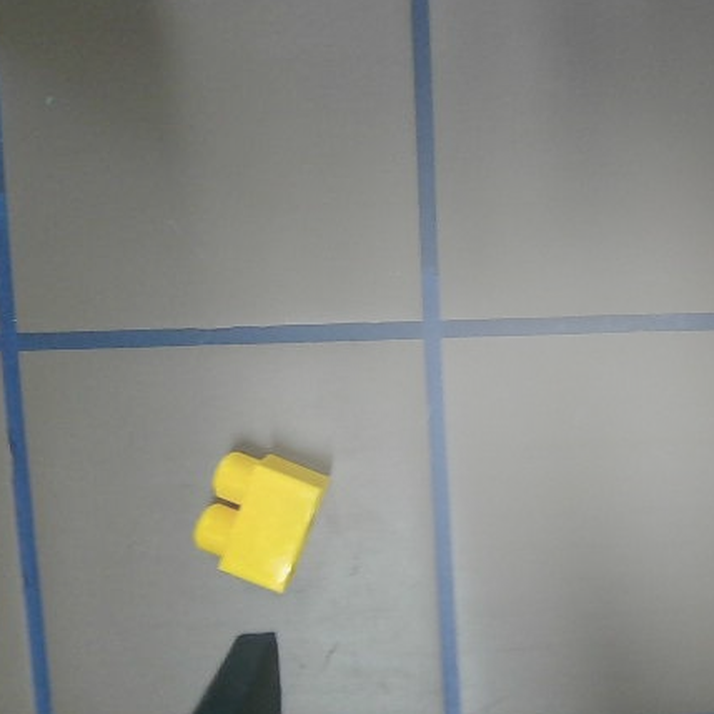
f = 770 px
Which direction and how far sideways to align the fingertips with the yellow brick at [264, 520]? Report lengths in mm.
120 millimetres left
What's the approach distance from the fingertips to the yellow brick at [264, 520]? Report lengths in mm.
248 millimetres
